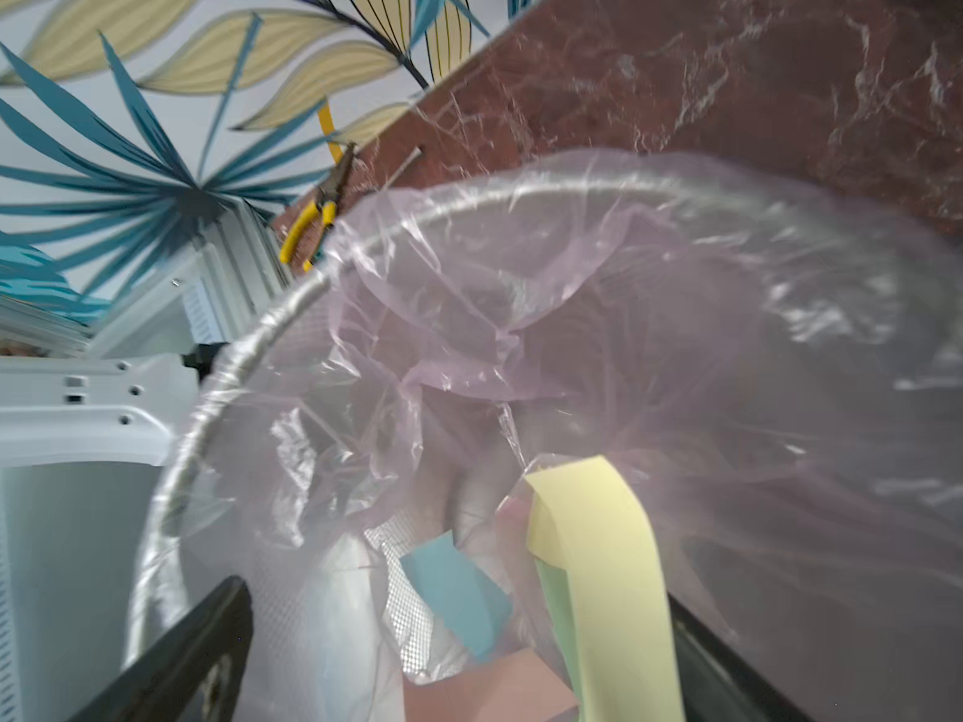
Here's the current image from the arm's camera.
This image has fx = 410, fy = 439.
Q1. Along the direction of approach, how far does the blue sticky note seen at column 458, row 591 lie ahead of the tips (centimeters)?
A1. 10.9 cm forward.

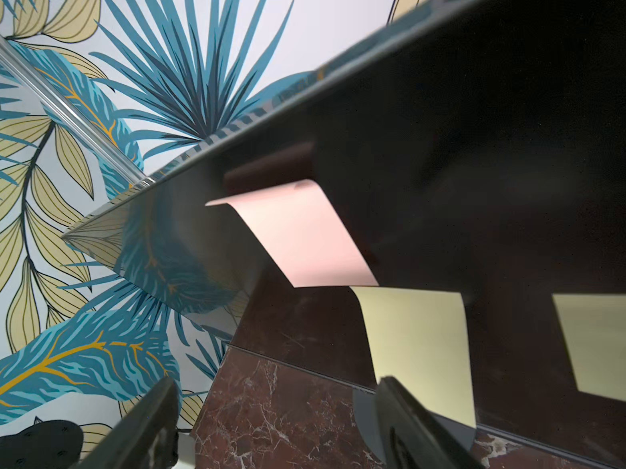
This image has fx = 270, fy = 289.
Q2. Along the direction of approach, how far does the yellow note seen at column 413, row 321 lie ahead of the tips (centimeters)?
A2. 4.4 cm forward.

